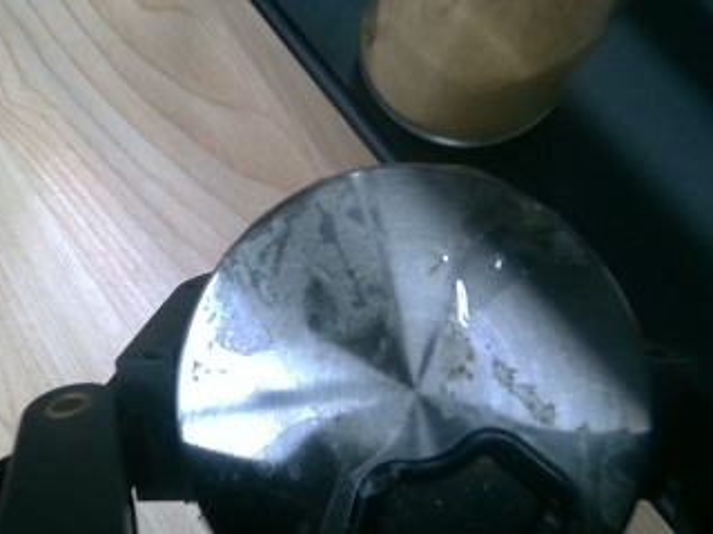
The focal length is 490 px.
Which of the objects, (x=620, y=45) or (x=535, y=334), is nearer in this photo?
(x=535, y=334)

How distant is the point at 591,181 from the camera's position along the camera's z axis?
0.21m

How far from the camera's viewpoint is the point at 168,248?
195 millimetres

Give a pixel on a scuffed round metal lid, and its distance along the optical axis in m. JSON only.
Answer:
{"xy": [417, 334], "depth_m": 0.069}

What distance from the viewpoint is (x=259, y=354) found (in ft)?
0.22

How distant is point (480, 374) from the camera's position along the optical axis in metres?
0.07

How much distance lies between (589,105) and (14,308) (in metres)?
0.26

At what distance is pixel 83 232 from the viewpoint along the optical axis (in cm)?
19.4

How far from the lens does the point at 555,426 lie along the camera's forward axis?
0.07 metres

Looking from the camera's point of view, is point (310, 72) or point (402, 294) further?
point (310, 72)

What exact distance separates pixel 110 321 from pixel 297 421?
0.503 feet

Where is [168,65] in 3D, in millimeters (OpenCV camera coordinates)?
(-84, -90, 211)

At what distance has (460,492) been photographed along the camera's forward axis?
6.3 cm

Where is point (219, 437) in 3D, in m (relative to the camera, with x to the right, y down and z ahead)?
(-0.019, 0.023, 0.065)

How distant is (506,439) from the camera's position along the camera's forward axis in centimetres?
6.6

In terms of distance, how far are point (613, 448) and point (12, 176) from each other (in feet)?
0.76
